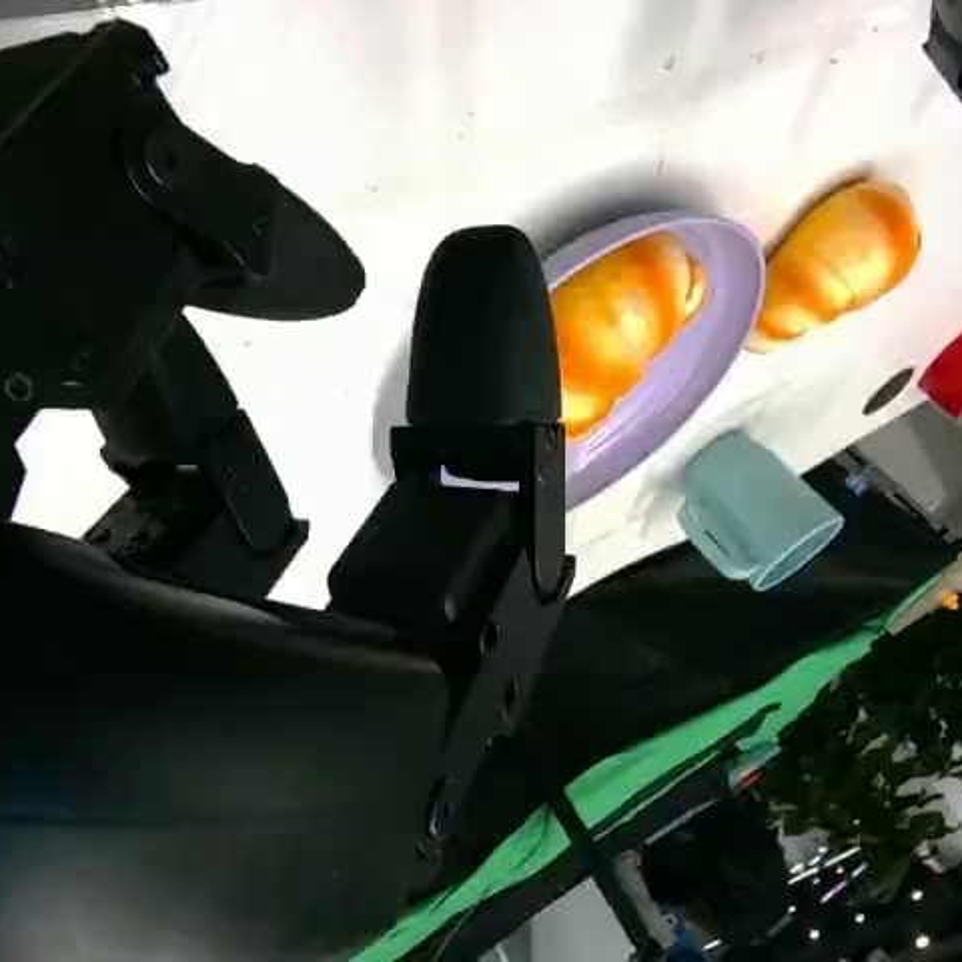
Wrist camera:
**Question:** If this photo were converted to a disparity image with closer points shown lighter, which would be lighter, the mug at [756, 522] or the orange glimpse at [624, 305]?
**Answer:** the orange glimpse

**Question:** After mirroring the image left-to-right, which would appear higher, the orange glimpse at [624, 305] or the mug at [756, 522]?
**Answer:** the orange glimpse

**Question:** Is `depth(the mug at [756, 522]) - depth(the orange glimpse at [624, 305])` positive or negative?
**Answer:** positive

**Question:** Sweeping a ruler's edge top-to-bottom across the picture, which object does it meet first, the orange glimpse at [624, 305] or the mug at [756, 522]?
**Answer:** the orange glimpse

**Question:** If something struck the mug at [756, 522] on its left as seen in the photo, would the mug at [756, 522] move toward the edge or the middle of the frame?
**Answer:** the edge

